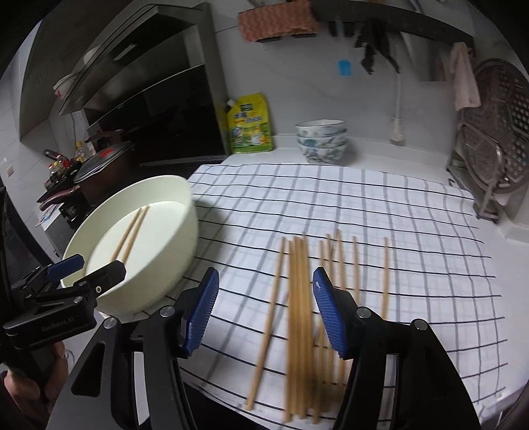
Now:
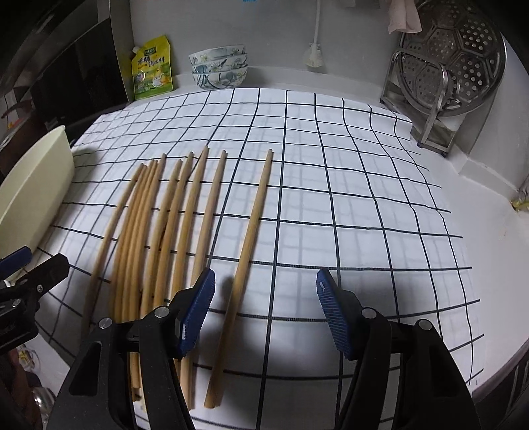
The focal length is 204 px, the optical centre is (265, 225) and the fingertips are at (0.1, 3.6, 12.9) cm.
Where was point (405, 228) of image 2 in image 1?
[465, 294]
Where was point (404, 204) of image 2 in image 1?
[466, 277]
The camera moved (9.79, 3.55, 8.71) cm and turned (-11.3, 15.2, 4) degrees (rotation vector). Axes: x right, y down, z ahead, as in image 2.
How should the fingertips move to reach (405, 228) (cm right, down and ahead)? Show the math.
In image 1: (465, 294)
Lens distortion: too large to triangulate
Estimated depth ≈ 15.8 cm
Right of the camera ≈ 13.1 cm
Down from the camera ≈ 0.3 cm
From the fingertips = (right, down, depth) − fingertips = (13.1, 0.3, 15.8) − (0.1, 3.6, 12.9) = (13.0, -3.3, 2.9) cm
Would the fingertips close on that exact spot? no
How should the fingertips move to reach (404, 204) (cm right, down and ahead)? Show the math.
In image 1: (466, 277)
Lens distortion: too large to triangulate
Estimated depth ≈ 17.5 cm
Right of the camera ≈ 14.5 cm
Down from the camera ≈ -2.2 cm
From the fingertips = (right, down, depth) − fingertips = (14.5, -2.2, 17.5) − (0.1, 3.6, 12.9) = (14.4, -5.8, 4.6) cm
Would the fingertips close on that exact spot? no
